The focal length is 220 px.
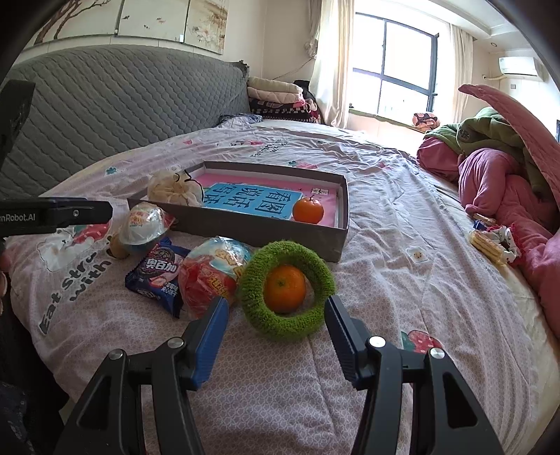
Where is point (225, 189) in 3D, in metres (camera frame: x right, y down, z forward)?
(-0.093, -0.099, 0.365)

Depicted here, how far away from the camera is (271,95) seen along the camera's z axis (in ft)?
5.335

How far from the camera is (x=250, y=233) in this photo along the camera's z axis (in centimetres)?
22.6

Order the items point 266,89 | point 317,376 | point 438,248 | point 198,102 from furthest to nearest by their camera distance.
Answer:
point 266,89
point 198,102
point 438,248
point 317,376

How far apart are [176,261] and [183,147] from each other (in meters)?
0.601

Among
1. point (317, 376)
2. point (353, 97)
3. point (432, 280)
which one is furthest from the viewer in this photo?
point (353, 97)

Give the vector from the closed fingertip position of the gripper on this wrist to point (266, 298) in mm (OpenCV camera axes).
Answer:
(-10, 3, 28)

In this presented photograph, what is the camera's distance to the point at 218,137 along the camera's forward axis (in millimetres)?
744

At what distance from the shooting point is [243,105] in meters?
1.577

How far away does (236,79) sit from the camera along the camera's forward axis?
138.1cm

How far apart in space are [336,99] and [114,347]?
286.9cm

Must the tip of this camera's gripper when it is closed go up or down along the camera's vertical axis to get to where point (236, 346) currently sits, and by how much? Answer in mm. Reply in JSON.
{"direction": "down", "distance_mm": 35}

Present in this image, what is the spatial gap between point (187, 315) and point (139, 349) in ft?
0.166

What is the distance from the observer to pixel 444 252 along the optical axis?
0.818ft

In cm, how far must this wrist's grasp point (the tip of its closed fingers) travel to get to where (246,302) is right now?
2.2

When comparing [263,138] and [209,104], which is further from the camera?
[209,104]

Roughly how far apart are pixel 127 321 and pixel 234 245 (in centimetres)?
11.4

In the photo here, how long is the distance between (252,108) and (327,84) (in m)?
1.128

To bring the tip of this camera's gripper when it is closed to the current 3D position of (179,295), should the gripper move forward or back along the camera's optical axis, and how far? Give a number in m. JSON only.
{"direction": "forward", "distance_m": 0.032}

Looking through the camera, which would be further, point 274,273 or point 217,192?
point 217,192

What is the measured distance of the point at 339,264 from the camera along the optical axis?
213 mm

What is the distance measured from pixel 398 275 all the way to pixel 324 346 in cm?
12.1

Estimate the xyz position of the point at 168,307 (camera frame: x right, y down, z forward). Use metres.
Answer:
(-0.089, 0.051, 0.153)

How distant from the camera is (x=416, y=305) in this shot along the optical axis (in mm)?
172

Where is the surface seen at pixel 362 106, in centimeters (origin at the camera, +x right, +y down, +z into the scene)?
(132.9, -216.7, 267.7)

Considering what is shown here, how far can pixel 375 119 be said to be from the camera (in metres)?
2.275

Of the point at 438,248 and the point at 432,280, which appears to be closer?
the point at 432,280
